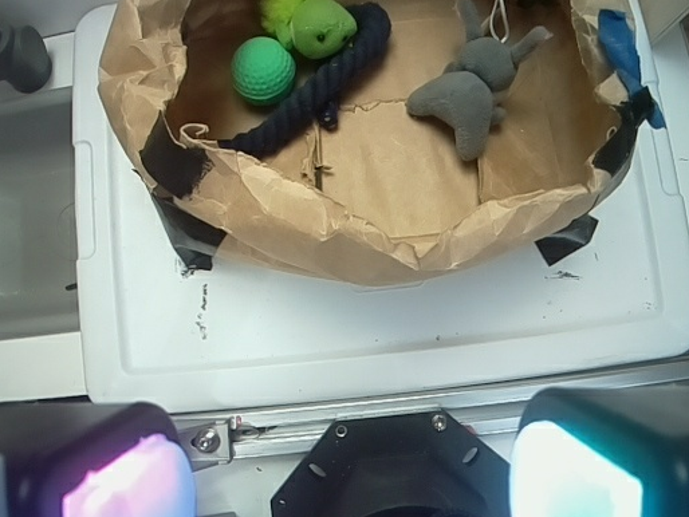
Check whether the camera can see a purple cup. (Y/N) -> N
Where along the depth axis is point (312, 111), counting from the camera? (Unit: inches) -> 11.0 in
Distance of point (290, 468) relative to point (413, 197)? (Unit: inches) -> 7.3 in
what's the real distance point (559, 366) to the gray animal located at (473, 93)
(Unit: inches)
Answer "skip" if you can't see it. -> 6.9 in
